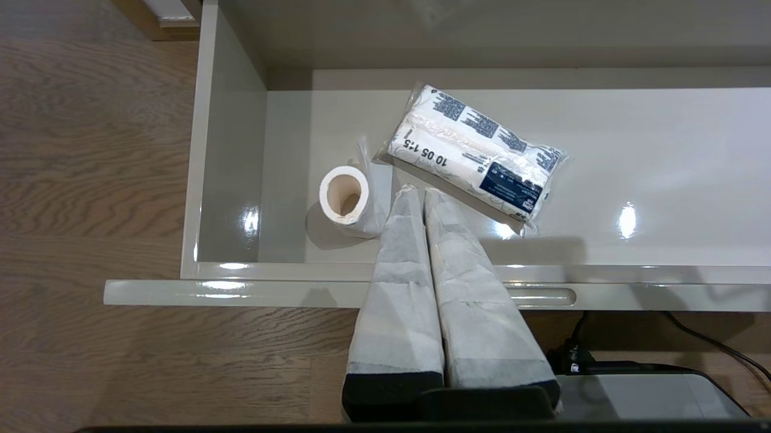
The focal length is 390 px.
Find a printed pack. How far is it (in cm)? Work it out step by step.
Location: (476, 157)
Edge pixels: (403, 118), (549, 189)
Span in the image = √((549 - 403)² + (189 - 118)²) = 162 px
Real span ≈ 19.5 cm
Depth = focal length · real span / span in the image = 390 · 19.5 / 162 = 46.9 cm
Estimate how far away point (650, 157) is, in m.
0.507
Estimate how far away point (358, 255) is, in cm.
49.1
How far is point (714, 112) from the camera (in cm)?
51.3
